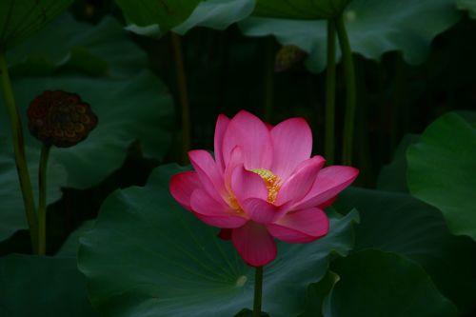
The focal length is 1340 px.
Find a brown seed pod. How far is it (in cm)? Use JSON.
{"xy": [60, 118], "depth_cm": 195.2}
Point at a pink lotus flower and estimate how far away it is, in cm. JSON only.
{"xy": [262, 185], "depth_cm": 147.7}
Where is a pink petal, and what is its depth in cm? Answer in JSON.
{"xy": [327, 186], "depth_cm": 150.6}
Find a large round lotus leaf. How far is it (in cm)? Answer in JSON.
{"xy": [188, 260], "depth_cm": 179.6}
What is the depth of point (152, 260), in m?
1.79
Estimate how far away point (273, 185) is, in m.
1.58
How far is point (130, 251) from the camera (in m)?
1.81
